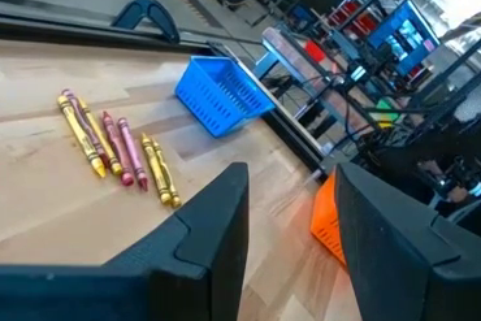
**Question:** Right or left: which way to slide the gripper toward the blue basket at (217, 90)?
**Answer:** Left.

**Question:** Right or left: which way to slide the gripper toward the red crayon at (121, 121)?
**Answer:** Left.

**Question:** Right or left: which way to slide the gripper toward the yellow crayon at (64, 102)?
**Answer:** Left.

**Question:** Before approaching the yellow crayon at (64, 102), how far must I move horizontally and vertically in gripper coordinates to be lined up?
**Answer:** Left by 18.7 centimeters / down by 6.6 centimeters.

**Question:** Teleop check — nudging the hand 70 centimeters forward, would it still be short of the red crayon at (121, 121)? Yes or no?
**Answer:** No.

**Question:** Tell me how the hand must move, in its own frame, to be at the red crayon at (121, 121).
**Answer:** Left by 14.9 centimeters / down by 9.8 centimeters / forward by 29.6 centimeters.

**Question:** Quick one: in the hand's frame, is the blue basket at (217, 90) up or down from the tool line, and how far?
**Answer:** Down by 10.5 centimeters.

